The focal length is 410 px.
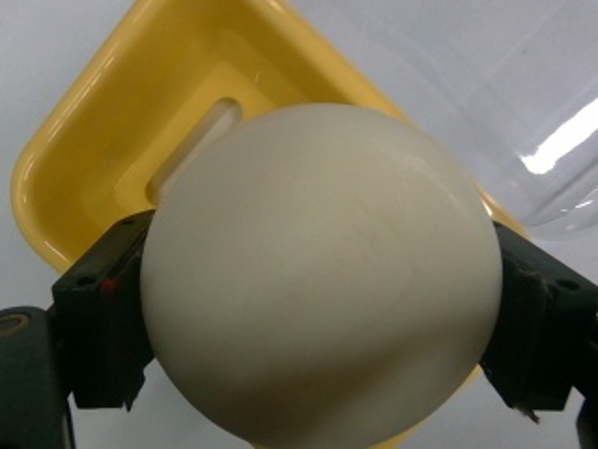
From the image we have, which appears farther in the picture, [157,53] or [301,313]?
[157,53]

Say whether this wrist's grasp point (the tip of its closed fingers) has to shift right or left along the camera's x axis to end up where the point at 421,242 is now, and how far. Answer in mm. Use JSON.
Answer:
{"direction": "right", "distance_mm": 19}

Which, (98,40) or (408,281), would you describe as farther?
(98,40)

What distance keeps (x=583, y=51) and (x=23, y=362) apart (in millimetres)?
168

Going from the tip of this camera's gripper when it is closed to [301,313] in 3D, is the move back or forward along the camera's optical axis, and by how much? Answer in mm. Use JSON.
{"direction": "back", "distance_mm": 47}

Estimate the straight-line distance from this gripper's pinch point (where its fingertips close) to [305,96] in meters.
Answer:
0.05

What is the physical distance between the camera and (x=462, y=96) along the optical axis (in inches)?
5.34

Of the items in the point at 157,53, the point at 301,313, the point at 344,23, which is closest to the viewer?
the point at 301,313

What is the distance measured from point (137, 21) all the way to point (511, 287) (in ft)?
0.33

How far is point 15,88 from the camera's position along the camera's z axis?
13.7cm

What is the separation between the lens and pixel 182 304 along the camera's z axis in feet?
0.23

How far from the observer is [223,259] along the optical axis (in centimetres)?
6.7

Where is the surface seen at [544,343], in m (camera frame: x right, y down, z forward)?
(0.041, 0.020, 0.071)

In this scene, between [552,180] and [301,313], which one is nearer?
[301,313]

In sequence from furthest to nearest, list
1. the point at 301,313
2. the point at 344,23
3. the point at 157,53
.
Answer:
the point at 344,23 > the point at 157,53 > the point at 301,313

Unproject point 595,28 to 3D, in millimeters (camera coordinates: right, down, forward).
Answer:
(91, -61, 133)

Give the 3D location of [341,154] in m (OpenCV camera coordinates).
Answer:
(0.007, -0.011, 0.067)

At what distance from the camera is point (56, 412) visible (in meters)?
0.05

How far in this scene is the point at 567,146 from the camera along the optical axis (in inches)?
5.45

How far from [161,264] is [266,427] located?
3.4cm

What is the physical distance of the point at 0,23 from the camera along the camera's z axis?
0.438 feet

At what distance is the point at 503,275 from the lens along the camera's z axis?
3.12 inches

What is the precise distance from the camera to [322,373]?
7.0cm

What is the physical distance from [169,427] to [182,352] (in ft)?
0.35

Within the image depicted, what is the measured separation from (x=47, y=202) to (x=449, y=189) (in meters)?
0.10

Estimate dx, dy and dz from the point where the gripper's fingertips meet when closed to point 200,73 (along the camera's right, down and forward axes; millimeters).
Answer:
(-32, -55, 12)

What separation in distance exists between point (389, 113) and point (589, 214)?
0.09m
